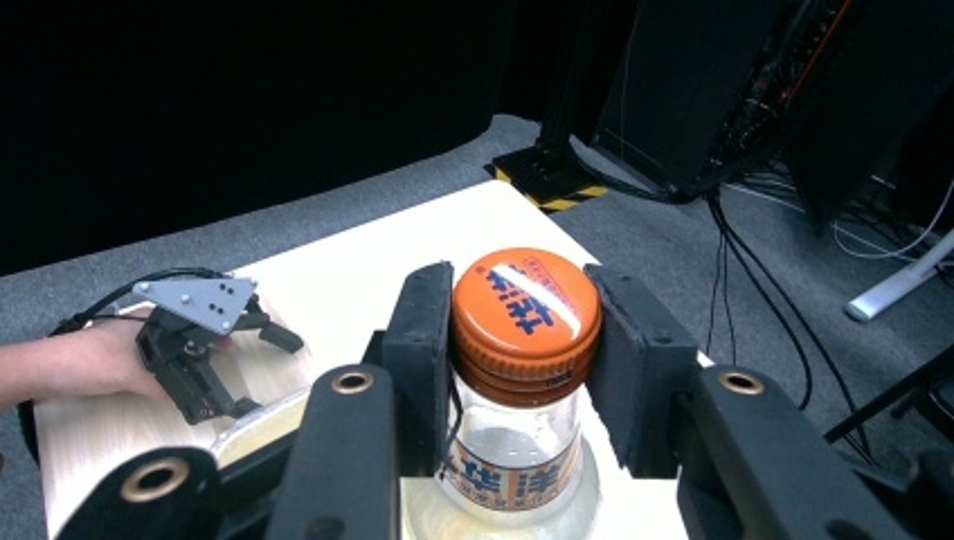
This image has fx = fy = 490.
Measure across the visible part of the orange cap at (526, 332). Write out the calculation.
Physical span ≈ 3.1 cm
Edge pixels: (526, 248), (526, 406)
Span in pixels = 406 − 248 = 158 px
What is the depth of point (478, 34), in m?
1.421
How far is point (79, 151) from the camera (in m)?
0.932
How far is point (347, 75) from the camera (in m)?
1.209
